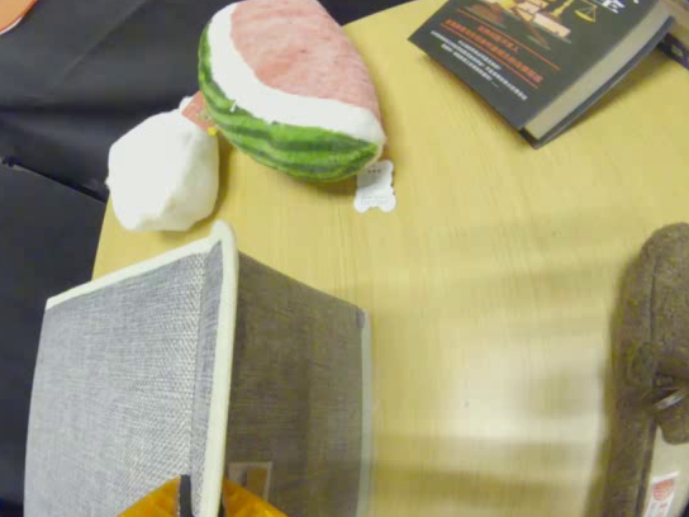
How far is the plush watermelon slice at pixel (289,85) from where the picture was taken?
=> That's 294mm.
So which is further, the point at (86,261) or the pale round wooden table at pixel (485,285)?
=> The point at (86,261), it's more distant.
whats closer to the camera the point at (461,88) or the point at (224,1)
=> The point at (461,88) is closest.
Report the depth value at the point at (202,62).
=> About 332mm from the camera.
